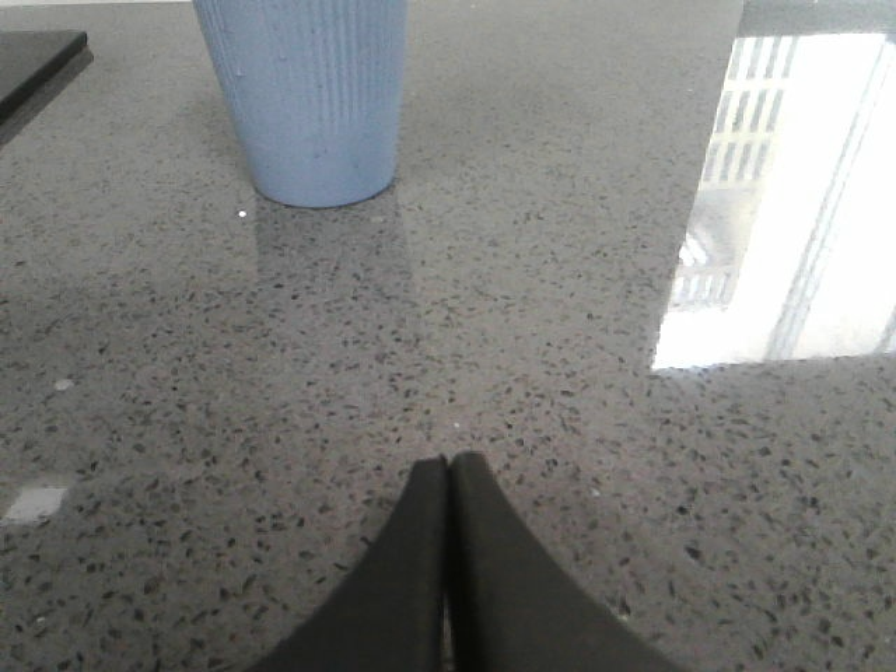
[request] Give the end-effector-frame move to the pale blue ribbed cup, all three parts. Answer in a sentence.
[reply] Relative to the jaws and in their own frame, the pale blue ribbed cup is 0.048 meters left, 0.062 meters up and 0.143 meters forward.
